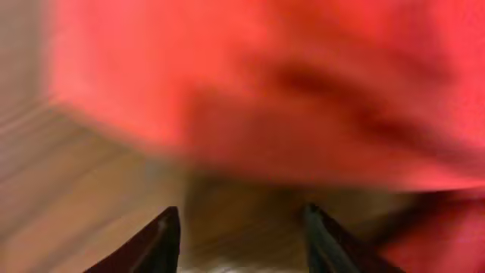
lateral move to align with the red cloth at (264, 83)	0.4 in right
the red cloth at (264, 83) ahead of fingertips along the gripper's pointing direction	1.2 in
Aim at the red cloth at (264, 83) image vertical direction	Up
